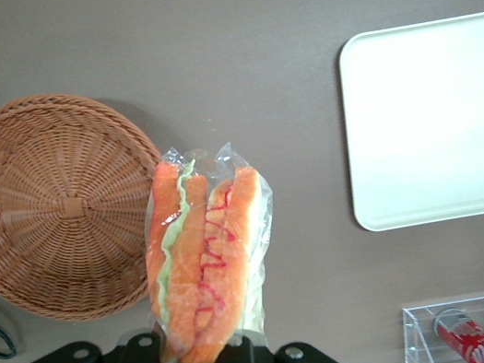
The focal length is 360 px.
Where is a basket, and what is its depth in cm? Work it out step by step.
Pixel: (52, 173)
Opposite edges: (39, 313), (61, 95)
Size in pixels = √((61 − 39)² + (313 − 95)²) = 219 px
Physical size ≈ 28.4 cm
Distance from the camera = focal length × physical size ÷ size in pixels = 360 × 28.4 ÷ 219 = 46.7 cm
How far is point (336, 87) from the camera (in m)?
0.47
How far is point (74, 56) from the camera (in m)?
0.46
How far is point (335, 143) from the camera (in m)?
0.49
